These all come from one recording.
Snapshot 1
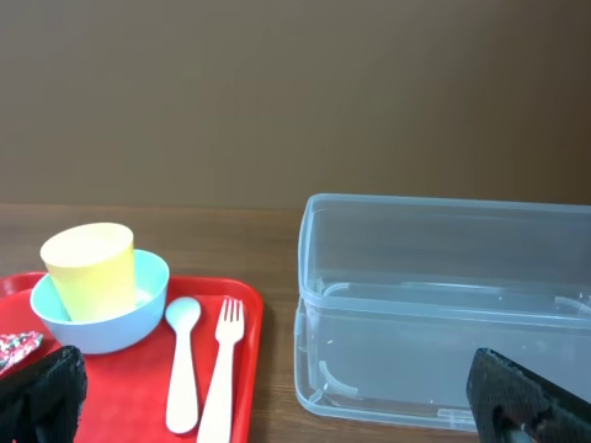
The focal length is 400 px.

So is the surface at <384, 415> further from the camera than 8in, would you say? Yes
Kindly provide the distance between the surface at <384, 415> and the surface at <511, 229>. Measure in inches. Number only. 9.1
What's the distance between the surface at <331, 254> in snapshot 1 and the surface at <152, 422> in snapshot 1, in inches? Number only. 9.2
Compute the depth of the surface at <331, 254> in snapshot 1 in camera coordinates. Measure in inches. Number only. 17.0
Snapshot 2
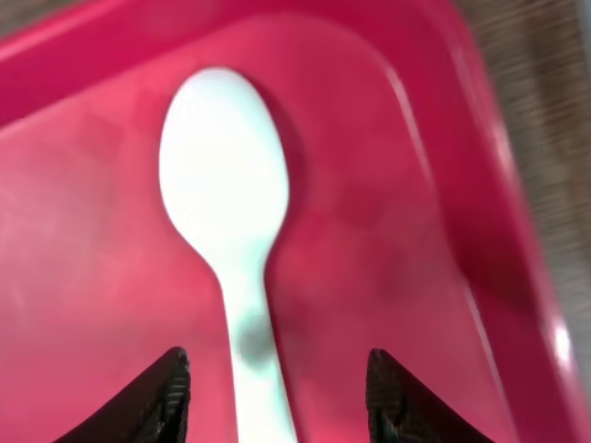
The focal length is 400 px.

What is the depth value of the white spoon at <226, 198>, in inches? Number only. 4.2
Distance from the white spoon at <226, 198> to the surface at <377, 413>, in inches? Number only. 2.5
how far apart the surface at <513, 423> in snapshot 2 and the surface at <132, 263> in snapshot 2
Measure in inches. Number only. 5.0
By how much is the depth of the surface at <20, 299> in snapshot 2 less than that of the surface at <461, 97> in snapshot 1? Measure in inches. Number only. 16.6
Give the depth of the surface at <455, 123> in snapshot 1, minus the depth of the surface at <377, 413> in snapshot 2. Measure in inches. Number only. 18.6
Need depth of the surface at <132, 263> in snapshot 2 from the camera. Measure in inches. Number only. 4.7
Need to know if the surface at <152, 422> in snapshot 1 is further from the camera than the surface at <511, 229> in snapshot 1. No
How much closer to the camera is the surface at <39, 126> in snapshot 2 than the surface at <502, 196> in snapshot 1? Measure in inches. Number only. 19.5
